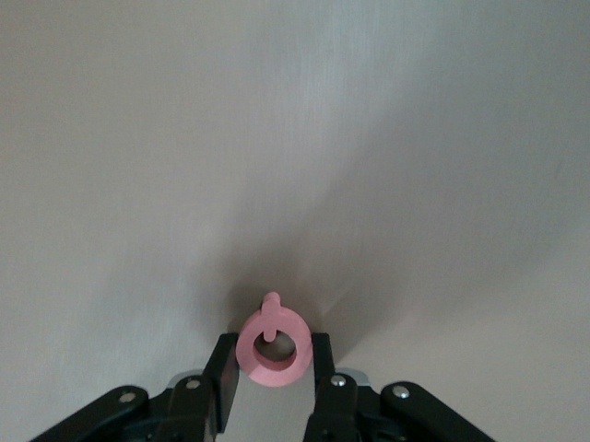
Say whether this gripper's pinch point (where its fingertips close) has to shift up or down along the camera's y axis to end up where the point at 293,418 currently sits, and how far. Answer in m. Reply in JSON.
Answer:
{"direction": "down", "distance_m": 0.031}

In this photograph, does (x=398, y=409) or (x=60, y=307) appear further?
(x=60, y=307)

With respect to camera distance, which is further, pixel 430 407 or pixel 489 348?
pixel 489 348

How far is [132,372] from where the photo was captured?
0.163 m

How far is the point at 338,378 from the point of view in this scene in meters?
0.116

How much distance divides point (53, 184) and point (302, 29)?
4.92 inches

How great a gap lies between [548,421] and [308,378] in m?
0.112

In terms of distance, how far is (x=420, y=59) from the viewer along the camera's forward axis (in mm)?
146

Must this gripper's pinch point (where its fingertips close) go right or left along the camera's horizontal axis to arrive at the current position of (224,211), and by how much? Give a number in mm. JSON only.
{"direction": "left", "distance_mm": 20}

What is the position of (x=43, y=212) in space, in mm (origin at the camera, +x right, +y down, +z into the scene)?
(-111, -4, 155)

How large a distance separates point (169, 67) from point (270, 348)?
0.128 metres

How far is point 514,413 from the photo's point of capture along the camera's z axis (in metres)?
0.162

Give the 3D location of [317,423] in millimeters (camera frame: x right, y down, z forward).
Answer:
(5, 51, 89)

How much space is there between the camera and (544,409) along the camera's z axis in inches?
6.38

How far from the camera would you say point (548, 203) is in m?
0.151

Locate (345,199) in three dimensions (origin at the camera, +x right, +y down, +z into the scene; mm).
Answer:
(20, -10, 152)

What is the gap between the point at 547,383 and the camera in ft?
0.527

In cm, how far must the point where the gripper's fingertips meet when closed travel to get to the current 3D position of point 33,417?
11.7

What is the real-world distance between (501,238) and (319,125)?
0.092m

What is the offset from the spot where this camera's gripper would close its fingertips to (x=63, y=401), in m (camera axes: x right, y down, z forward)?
(-0.099, 0.024, 0.001)

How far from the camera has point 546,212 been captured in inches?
5.98

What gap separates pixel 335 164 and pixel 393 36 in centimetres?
5.7

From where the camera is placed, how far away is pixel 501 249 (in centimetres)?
15.4
